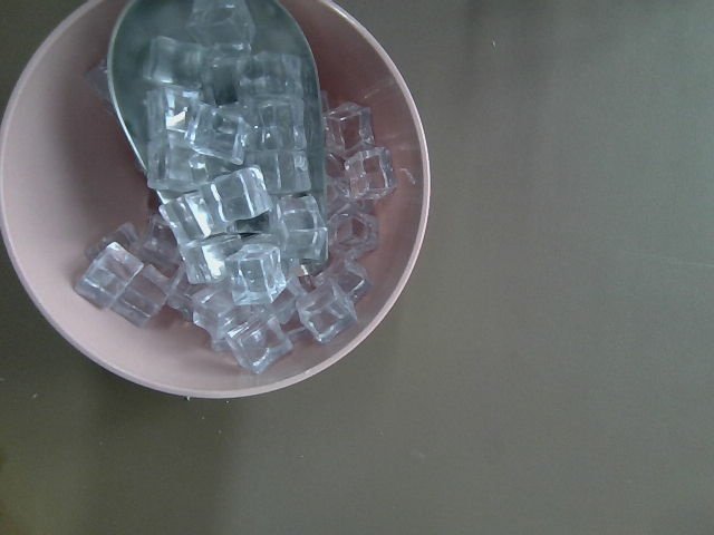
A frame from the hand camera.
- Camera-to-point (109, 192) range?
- That's 30 cm.
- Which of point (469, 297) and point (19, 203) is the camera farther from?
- Point (469, 297) lies farther out.
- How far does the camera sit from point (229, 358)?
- I'd say 28 cm.
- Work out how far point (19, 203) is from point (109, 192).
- Approximately 6 cm.
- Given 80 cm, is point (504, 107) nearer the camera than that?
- Yep
